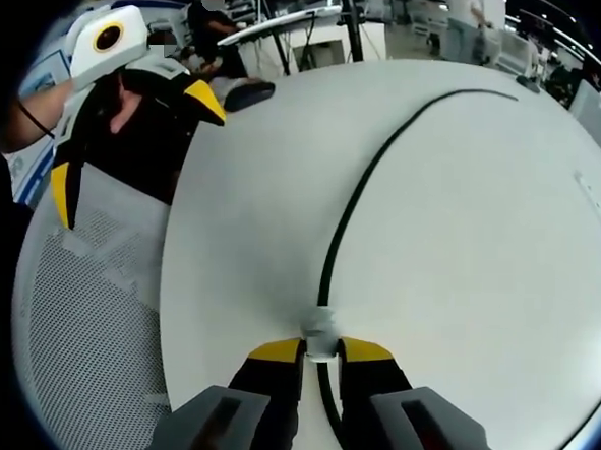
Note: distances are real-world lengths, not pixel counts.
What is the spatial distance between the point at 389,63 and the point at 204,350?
1.923 ft

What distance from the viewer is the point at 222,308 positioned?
0.15 m

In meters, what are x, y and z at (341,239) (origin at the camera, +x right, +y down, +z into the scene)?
(0.028, 0.010, 0.148)

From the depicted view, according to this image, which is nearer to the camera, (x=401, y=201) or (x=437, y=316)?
(x=437, y=316)

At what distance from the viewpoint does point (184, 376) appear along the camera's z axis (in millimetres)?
122

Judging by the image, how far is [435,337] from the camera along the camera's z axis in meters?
0.10

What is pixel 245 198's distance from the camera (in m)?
0.20

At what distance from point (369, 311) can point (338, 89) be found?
329 mm

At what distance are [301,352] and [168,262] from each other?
0.17 metres

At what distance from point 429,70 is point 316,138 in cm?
36.9

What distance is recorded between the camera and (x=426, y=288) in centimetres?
11.9

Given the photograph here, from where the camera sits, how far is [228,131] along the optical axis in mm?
299

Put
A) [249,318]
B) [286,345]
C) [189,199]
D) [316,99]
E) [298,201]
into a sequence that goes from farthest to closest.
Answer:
[316,99]
[189,199]
[298,201]
[249,318]
[286,345]

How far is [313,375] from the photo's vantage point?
0.11 metres

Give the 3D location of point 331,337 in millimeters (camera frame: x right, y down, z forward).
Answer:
(16, 60, 103)

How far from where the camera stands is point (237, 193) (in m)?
0.21

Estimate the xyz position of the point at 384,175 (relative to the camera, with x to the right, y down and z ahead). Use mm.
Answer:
(75, -45, 178)

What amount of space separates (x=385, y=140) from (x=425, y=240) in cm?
12.2

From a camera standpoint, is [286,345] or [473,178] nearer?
[286,345]

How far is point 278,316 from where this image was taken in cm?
13.5

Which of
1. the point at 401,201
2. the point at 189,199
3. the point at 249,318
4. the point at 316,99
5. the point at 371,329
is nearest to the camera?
the point at 371,329

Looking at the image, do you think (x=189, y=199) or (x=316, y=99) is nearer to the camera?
(x=189, y=199)

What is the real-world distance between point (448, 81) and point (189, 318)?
0.54 meters
